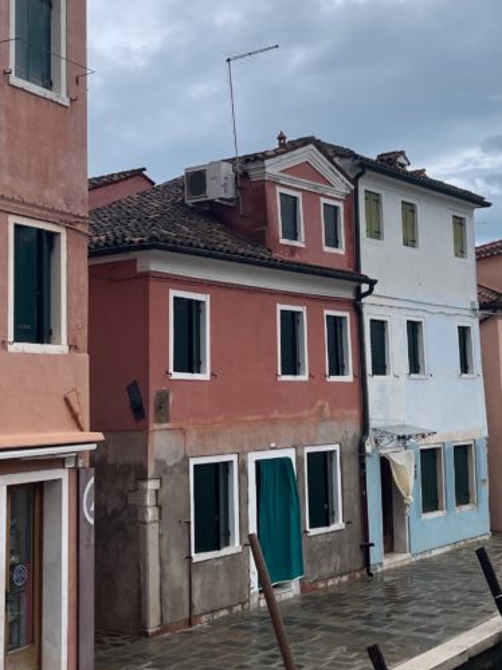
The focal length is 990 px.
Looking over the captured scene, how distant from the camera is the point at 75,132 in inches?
500

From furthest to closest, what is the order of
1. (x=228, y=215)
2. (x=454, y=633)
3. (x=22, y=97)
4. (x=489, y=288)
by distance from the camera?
(x=489, y=288) → (x=228, y=215) → (x=454, y=633) → (x=22, y=97)

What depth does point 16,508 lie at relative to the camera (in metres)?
12.0

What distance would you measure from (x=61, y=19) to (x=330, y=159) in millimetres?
9072

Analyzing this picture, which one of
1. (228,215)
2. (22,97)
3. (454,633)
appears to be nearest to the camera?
(22,97)

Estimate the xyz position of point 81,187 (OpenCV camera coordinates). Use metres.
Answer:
(-2.14, -1.88, 12.68)

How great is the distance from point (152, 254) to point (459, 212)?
12162 millimetres

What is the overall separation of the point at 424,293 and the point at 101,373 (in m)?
10.1

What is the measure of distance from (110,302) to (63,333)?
348 cm

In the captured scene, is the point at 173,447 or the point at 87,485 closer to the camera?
the point at 87,485

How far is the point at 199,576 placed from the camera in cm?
1592

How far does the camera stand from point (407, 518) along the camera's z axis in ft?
72.5

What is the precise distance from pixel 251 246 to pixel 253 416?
3.20 m

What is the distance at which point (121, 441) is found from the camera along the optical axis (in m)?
15.6

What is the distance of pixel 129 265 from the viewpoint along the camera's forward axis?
15656mm

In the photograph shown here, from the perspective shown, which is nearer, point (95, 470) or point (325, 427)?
point (95, 470)

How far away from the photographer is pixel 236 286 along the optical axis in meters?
17.4

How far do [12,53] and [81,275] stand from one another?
2.83 meters

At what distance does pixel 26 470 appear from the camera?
11.6m

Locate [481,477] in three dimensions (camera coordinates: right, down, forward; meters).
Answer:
(5.79, 3.56, 25.00)

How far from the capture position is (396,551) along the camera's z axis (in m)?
22.2

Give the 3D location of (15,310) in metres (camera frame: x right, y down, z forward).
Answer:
(-2.73, -0.30, 11.82)

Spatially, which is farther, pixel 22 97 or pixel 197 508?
pixel 197 508
